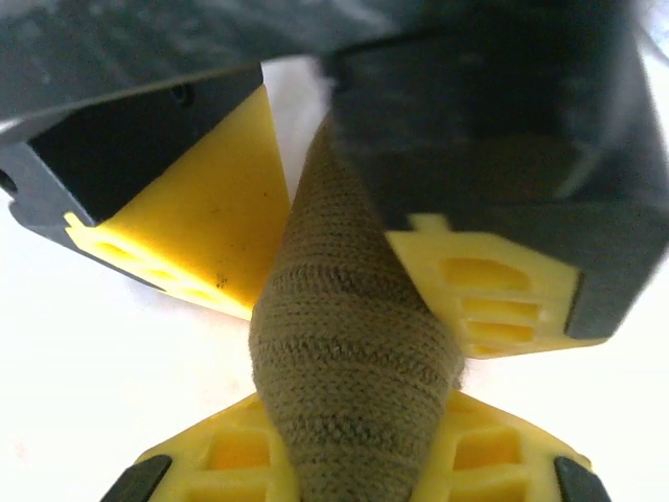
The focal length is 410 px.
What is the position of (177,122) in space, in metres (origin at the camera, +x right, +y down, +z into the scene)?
(-0.031, -0.026, 0.080)

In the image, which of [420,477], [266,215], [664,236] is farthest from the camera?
[266,215]

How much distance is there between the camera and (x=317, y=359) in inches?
2.38

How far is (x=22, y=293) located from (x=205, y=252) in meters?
0.08

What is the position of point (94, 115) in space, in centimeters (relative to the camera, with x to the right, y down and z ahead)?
(-3.9, -2.3, 6.6)

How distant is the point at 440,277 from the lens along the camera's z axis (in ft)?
0.17

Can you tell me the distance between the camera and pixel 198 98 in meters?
0.08

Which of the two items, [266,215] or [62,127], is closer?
[62,127]

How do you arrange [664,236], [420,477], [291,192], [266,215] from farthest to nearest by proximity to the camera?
1. [291,192]
2. [266,215]
3. [420,477]
4. [664,236]

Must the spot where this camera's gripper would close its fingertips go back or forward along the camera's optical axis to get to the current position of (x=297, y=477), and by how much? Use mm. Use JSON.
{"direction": "back", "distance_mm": 36}

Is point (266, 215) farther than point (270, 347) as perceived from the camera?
Yes

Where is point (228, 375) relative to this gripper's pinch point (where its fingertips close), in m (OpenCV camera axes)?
(-0.031, -0.001, 0.023)

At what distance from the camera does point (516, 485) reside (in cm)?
5.6

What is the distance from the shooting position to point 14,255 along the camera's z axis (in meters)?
0.13

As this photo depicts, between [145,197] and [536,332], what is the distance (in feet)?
0.23

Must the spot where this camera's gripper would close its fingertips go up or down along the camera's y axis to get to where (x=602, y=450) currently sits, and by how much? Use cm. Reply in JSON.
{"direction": "down", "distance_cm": 1.8}

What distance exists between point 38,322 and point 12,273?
0.02 meters

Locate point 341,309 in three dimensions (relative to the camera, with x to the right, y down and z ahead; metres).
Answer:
(0.001, 0.008, 0.062)

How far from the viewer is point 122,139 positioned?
0.07m

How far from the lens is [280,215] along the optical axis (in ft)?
0.35

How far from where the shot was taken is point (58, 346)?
118mm

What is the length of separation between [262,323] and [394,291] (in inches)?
0.87

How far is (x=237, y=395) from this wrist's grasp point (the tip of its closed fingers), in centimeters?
3.5

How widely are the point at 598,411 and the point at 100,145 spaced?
0.447 ft

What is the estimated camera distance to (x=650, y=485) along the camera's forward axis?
108 mm

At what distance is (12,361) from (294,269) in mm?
104

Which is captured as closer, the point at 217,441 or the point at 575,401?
the point at 217,441
